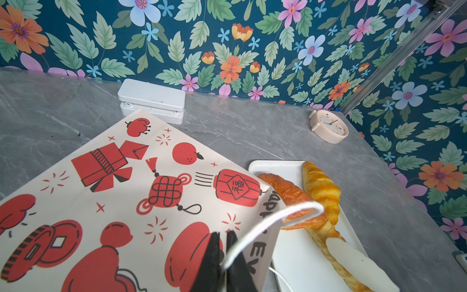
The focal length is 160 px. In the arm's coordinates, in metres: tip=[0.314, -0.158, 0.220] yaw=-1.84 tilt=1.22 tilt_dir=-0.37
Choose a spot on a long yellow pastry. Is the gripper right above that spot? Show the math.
Long yellow pastry: pixel (320, 187)
Where the gripper would land: (183, 283)
Error right in the image ≈ 0.274 m
Error up in the image ≈ 0.161 m
Image right, in the arm's axes = (cos(yaw), sin(yaw)) = (cos(-1.84), sin(-1.84)) = (-0.266, -0.964)
Image up, in the arm's axes = (-sin(yaw), cos(yaw)) = (0.964, -0.266)
Move = error right × image right + error up × image up = 0.274 × (-0.266, -0.964) + 0.161 × (0.964, -0.266) = (0.082, -0.307) m
Goal = tip + move = (0.314, -0.158) + (0.082, -0.307) = (0.396, -0.465) m
Distance to move = √(0.082² + (-0.307)²) = 0.318 m
Lined up (within 0.02 m)? 0.318 ≥ 0.02, so no
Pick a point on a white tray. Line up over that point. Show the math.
White tray: pixel (300, 262)
Where the gripper would land: (183, 283)
Error right in the image ≈ 0.206 m
Error up in the image ≈ 0.030 m
Image right, in the arm's axes = (cos(yaw), sin(yaw)) = (cos(-1.84), sin(-1.84)) = (-0.266, -0.964)
Image up, in the arm's axes = (-sin(yaw), cos(yaw)) = (0.964, -0.266)
Move = error right × image right + error up × image up = 0.206 × (-0.266, -0.964) + 0.030 × (0.964, -0.266) = (-0.026, -0.207) m
Goal = tip + move = (0.314, -0.158) + (-0.026, -0.207) = (0.288, -0.365) m
Distance to move = √((-0.026)² + (-0.207)²) = 0.209 m
Lined up already (within 0.02 m)? 0.209 ≥ 0.02, so no
